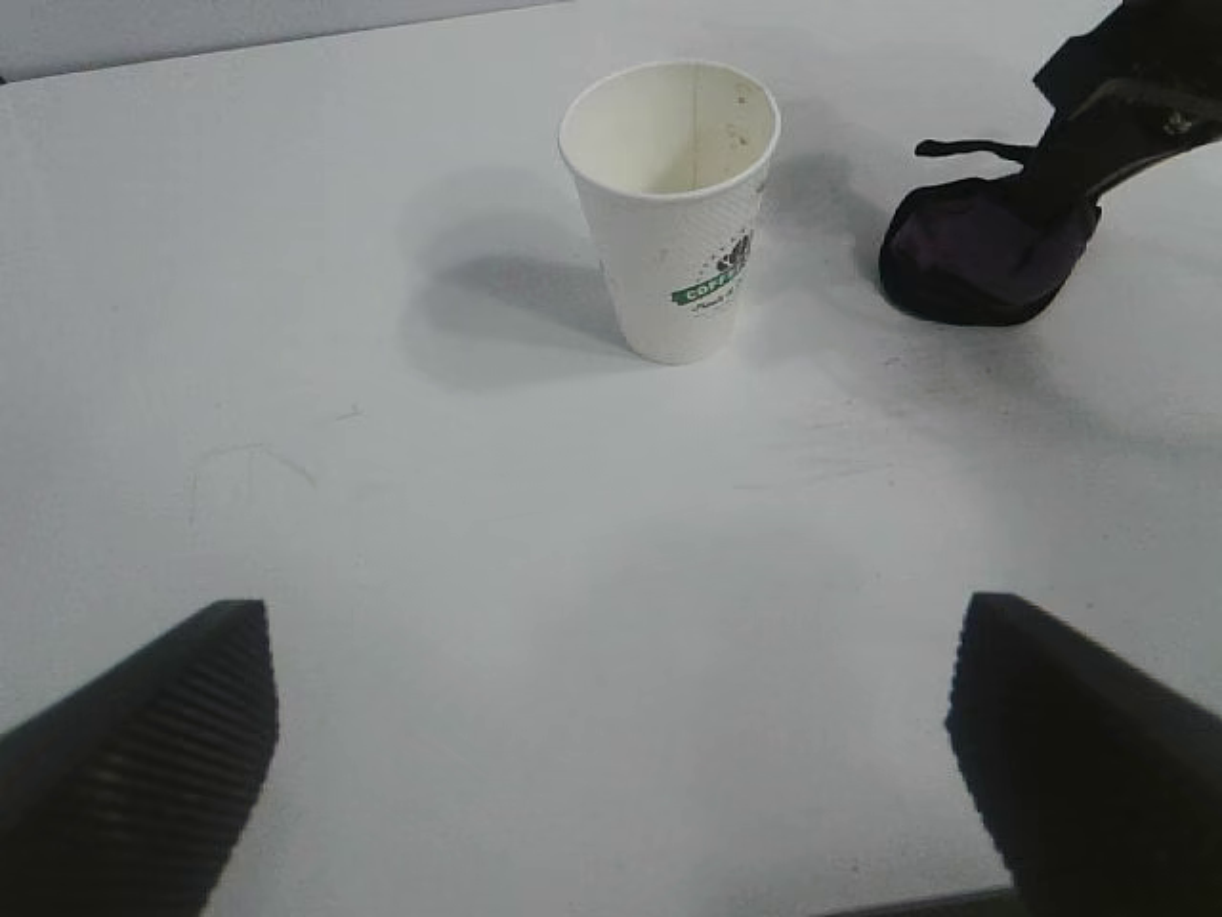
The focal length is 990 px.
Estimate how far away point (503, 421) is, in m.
0.467
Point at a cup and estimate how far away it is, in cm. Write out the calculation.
Pixel: (669, 144)
Endpoints: (622, 333), (686, 62)
Span in the image = sqrt((686 - 622)**2 + (333 - 62)**2) = 278 px
Actual span ~ 12.5 cm
Depth = focal length * actual span / span in the image = 990 * 12.5 / 278 = 44.5 cm
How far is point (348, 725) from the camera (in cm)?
38.4
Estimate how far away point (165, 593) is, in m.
0.426
